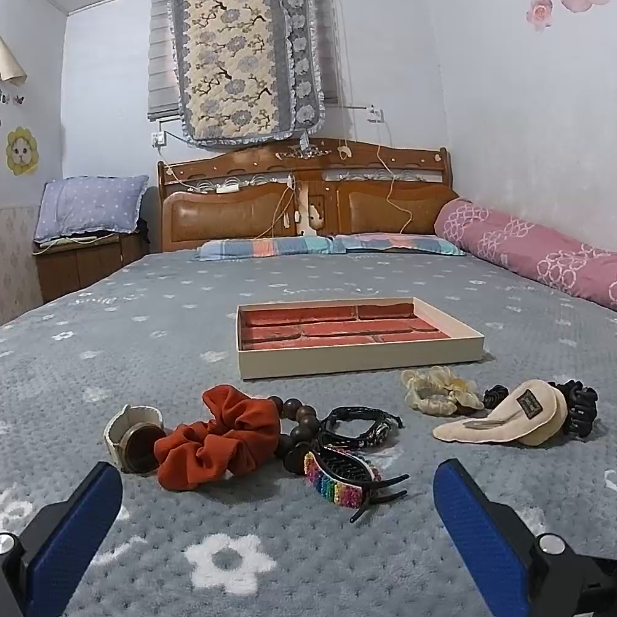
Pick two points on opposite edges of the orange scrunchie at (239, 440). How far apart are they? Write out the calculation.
Real size ≈ 9.7 cm
Opposite edges: (154, 451), (279, 416)
Size in the image = √((279 - 154)² + (451 - 416)²) = 130 px
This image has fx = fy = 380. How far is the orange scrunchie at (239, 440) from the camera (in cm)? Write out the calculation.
Depth = focal length × real size / size in the image = 380 × 9.7 / 130 = 28.4 cm
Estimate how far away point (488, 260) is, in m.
1.438
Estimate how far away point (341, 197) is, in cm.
202.0
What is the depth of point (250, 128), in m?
1.925
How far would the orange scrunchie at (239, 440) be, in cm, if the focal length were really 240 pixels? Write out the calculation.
Depth = focal length × real size / size in the image = 240 × 9.7 / 130 = 17.9 cm
